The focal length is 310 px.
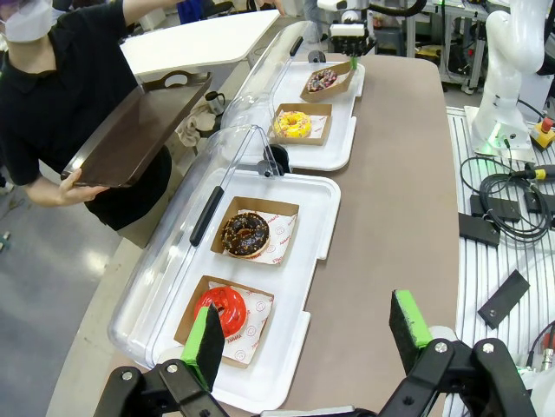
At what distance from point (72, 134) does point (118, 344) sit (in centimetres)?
46.1

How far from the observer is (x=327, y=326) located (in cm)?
48.7

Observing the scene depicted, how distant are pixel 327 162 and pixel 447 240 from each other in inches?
11.76

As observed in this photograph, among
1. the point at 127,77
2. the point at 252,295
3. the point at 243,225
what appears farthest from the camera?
the point at 127,77

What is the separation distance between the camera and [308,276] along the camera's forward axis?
0.528 metres

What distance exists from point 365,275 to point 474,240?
0.352 meters

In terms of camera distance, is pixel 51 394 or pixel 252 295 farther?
pixel 51 394

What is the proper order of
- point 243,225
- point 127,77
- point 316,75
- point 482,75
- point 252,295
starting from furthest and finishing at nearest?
1. point 482,75
2. point 316,75
3. point 127,77
4. point 243,225
5. point 252,295

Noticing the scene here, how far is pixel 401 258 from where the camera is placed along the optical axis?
20.81 inches

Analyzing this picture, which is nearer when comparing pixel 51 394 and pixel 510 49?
pixel 510 49

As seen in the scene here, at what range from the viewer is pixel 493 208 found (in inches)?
26.47

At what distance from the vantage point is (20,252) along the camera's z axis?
1952 mm

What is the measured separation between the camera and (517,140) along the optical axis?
744mm

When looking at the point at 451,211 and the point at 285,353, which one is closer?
the point at 285,353

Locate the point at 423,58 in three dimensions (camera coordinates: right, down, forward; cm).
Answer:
(122.9, -128.1, 219.4)

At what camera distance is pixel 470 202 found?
0.709 m

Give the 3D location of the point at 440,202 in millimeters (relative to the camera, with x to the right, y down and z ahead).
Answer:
(334, -20, 577)

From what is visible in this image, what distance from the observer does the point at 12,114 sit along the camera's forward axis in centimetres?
43.7

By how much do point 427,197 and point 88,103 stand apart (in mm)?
746

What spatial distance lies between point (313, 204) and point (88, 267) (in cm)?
171.1

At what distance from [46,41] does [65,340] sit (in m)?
1.668

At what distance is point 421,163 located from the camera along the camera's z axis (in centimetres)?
64.0

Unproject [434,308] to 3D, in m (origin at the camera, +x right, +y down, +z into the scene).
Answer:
(0.265, 0.161, 0.464)
